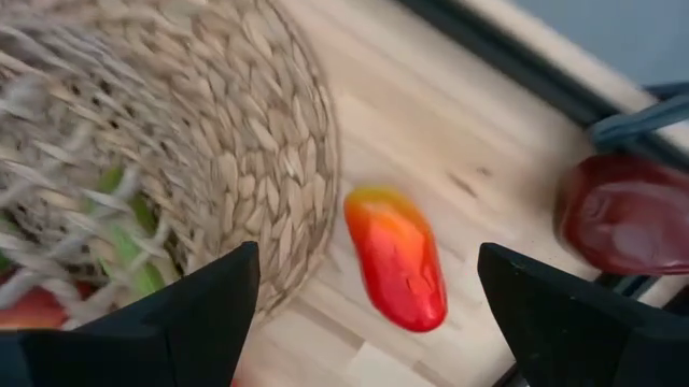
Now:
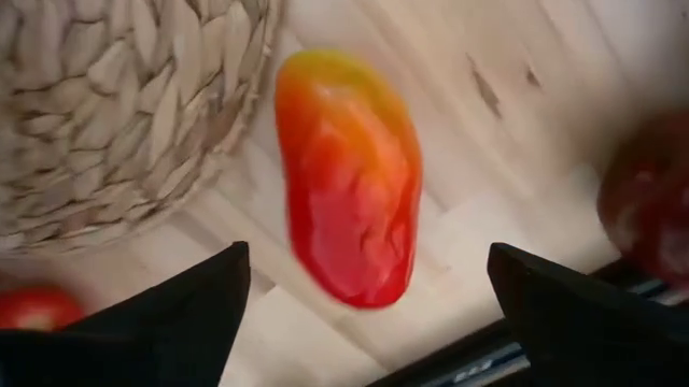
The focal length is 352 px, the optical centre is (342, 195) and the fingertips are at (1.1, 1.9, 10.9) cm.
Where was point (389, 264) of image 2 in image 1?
[427, 294]
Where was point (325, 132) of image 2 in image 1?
[374, 228]
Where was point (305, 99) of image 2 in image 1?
[360, 213]
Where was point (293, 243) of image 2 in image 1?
[370, 297]
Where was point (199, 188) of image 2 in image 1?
[307, 277]
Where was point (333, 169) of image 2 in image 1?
[384, 245]
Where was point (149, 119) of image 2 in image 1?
[277, 242]
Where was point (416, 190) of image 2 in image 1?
[431, 246]
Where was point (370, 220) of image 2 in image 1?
[409, 268]
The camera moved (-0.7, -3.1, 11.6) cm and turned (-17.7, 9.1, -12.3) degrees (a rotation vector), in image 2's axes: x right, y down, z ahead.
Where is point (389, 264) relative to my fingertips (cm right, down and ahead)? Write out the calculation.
Same point in image 1: (427, 294)
Lens distortion: small
Without the rotation = (427, 294) rotated by (17.7, -9.1, 12.3) degrees = (357, 191)
Parallax in y = 191 - 264 = -73 px
Pixels from centre = 191 - 195 = -4 px
Depth = (focal length · move down - pixels from centre · move ahead) / parallax = (352 · (-3.1) - (-4) · 11.6) / (-73) = (-1091.2 - (-46.4)) / (-73) = -1044.8 / (-73) = 14.3 cm
Right of the camera = (x - centre x) · depth / focal length = (389 - 342) · 14.3 / 352 = 1.9 cm
Down from the camera = (y - centre y) · depth / focal length = (264 - 195) · 14.3 / 352 = 2.8 cm
Offset = (right, down, depth) - fingertips = (1.9, 2.8, 14.3) - (1.1, 1.9, 10.9) = (0.8, 0.9, 3.4) cm
Between the fingers? no
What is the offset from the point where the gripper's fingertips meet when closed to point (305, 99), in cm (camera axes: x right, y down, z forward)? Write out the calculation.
Same point in image 1: (360, 213)
Lens distortion: small
Without the rotation = (360, 213) rotated by (17.7, -9.1, 12.3) degrees = (311, 100)
Parallax in x = 311 - 305 = 6 px, too small to triangulate
Depth by eye ≈ 12.5 cm
Right of the camera = (x - centre x) · depth / focal length = (305 - 342) · 12.5 / 352 = -1.3 cm
Down from the camera = (y - centre y) · depth / focal length = (99 - 195) · 12.5 / 352 = -3.4 cm
Offset = (right, down, depth) - fingertips = (-1.3, -3.4, 12.5) - (1.1, 1.9, 10.9) = (-2.4, -5.3, 1.6) cm
Between the fingers? no
